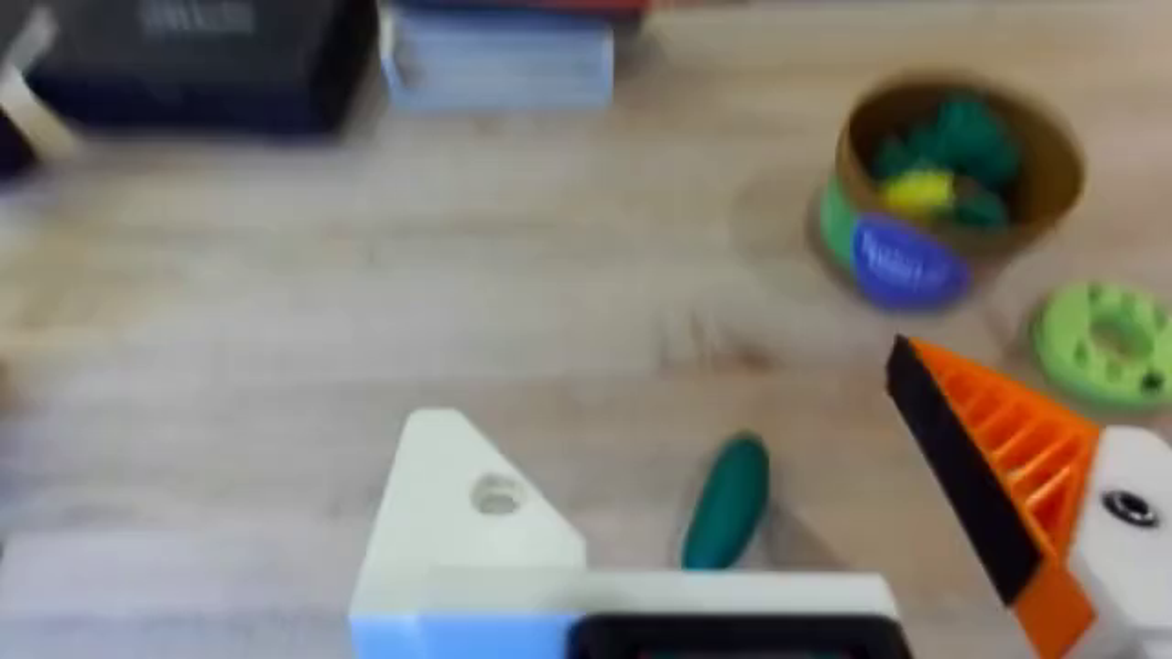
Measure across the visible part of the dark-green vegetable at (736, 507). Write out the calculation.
Real span ≈ 3.4 cm
Edge pixels: (701, 494), (761, 517)
Apparent span = √((761 − 701)² + (517 − 494)²) = 64 px
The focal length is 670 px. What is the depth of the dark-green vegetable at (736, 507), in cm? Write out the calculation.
Depth = focal length × real span ÷ apparent span = 670 × 3.4 ÷ 64 = 35.6 cm
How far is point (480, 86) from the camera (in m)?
0.549
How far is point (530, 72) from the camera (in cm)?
54.6
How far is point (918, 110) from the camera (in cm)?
44.4
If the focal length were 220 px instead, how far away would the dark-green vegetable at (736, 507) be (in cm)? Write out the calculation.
Depth = focal length × real span ÷ apparent span = 220 × 3.4 ÷ 64 = 11.7 cm
